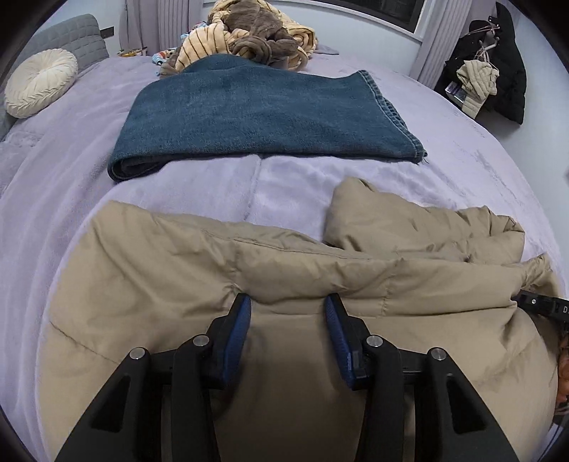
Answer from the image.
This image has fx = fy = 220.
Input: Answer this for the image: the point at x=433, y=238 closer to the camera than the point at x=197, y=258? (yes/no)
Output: No
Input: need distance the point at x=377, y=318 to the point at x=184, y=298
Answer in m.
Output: 0.112 meters
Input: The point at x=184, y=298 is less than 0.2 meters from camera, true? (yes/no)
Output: Yes
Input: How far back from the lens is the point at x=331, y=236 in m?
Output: 0.149 meters
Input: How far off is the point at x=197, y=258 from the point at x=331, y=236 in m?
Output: 0.089 meters
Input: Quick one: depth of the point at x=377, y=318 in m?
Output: 0.116 meters
